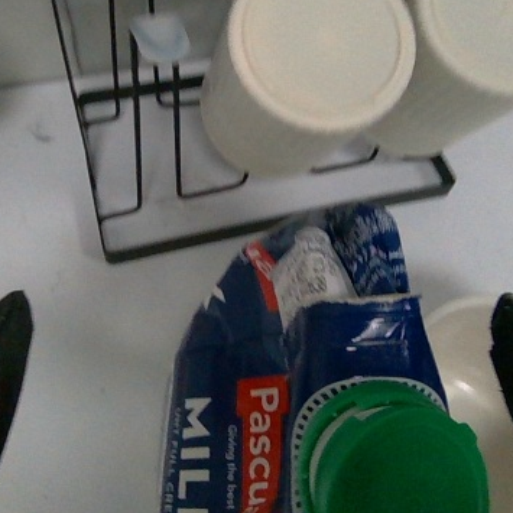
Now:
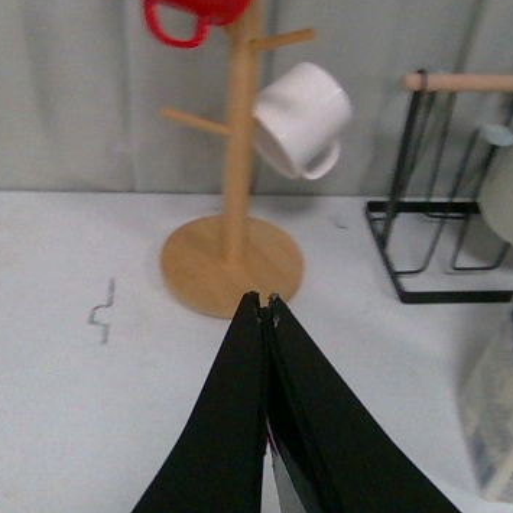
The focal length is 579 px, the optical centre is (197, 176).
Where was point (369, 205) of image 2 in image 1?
[82, 99]
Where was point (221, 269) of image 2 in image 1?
out of view
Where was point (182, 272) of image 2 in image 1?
out of view
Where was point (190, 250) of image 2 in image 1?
out of view
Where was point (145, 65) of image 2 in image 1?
out of view
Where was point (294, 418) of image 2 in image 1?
on the gripper
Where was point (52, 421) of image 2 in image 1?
out of view
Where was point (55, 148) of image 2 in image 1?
out of view
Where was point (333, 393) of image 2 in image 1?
on the gripper
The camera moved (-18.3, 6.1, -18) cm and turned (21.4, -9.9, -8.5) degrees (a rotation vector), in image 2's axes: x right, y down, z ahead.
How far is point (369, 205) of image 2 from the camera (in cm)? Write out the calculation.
Same point in image 1: (82, 99)
Lens distortion: small
Corrected for the turn = (82, 99) rotated by (-21.4, 9.9, 8.5) degrees = (180, 309)
Shift in x = 180 − 369 = -189 px
Pixels from centre = 180 − 197 = -17 px
Depth = (focal length × move right − pixels from centre × move ahead) / shift = (579 × (-18.3) − (-17) × (-18)) / (-189) = (-10595.7 − 306) / (-189) = -10901.7 / (-189) = 57.7 cm
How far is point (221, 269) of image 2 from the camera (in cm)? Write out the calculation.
Same point in image 1: out of view, so can't triangulate
Estimated depth ≈ 49.1 cm
